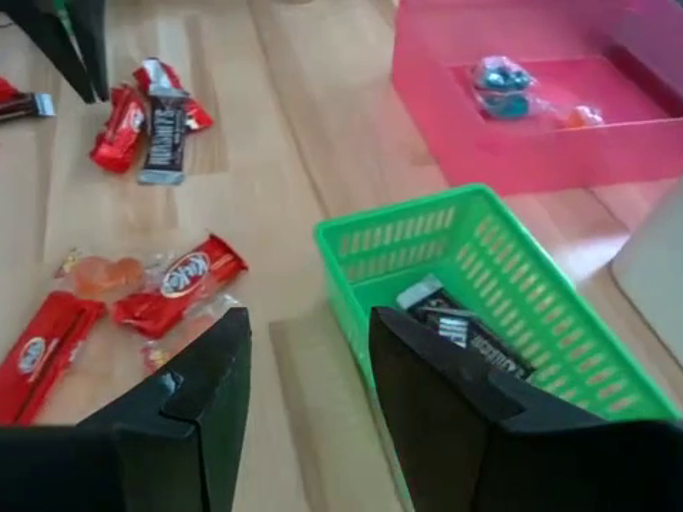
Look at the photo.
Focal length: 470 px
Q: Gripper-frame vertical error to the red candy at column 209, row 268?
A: down 2.0 in
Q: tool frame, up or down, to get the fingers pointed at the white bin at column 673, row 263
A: down
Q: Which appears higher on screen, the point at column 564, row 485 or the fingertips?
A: the fingertips
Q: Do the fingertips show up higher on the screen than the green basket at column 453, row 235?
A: no
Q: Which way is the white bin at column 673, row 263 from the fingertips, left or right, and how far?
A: right 8.4 in
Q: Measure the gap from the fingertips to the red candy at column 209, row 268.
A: 7.0 in
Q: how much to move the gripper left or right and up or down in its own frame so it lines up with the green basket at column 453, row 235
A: right 3.9 in; down 1.4 in
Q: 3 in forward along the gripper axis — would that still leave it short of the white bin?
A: yes
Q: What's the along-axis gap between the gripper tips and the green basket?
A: 7.1 in
